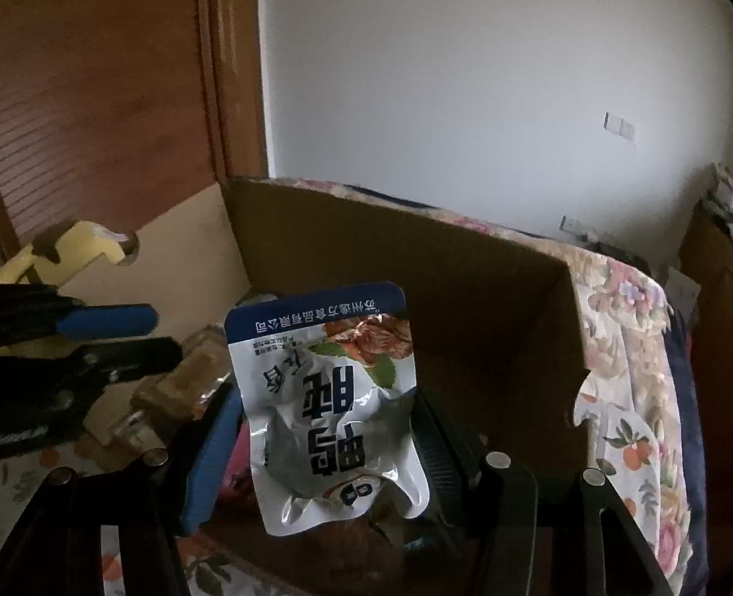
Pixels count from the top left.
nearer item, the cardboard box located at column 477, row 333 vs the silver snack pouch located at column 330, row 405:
silver snack pouch
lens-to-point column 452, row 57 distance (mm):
1352
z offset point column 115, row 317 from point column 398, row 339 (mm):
25
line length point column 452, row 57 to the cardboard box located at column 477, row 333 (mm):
1637
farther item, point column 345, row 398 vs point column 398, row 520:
point column 398, row 520
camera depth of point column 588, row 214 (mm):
1537
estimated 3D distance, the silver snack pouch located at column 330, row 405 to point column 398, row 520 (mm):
113
